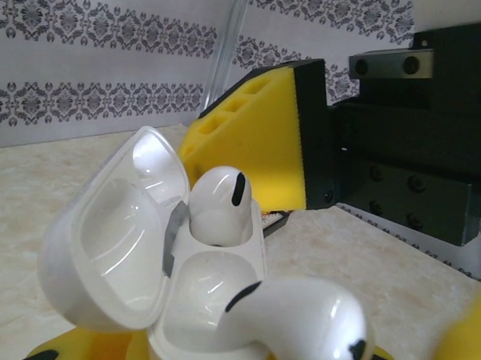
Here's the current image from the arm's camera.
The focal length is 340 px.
- Please determine how far apart the tilted bud near (307,326) and the seated bud near (217,204) are.
- ~3.8 centimeters
- What's the minimum gripper opening that fits around the seated bud near (217,204)?
- That'd be about 1.5 centimeters.
- What's the camera's distance to the seated bud near (217,204)?
- Roughly 7.9 centimeters.
